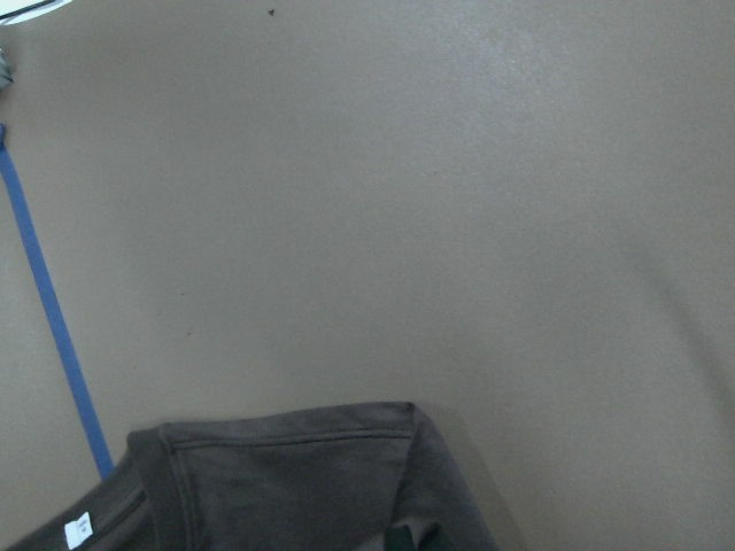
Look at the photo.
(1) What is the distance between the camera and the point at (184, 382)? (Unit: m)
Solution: The estimated depth of the point at (184, 382) from the camera is 0.278 m.
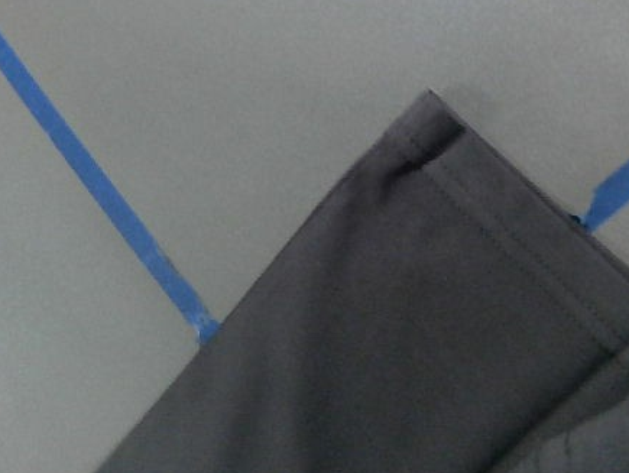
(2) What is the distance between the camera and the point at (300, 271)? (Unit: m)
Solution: The estimated depth of the point at (300, 271) from the camera is 0.241 m.
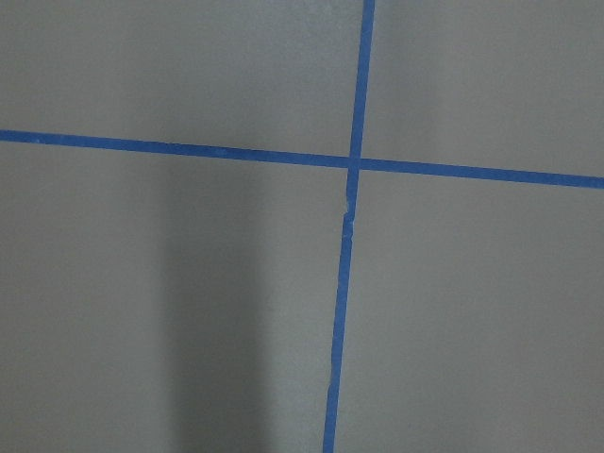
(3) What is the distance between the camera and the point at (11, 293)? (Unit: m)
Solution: The estimated depth of the point at (11, 293) from the camera is 0.399 m.
